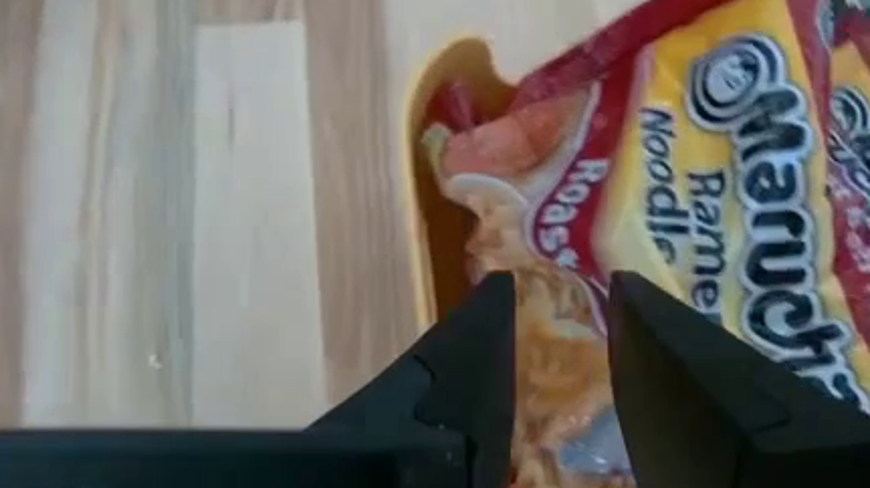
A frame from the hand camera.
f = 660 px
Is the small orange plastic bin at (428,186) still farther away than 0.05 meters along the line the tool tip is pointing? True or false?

True.

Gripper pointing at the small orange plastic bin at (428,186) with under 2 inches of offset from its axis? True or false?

True.

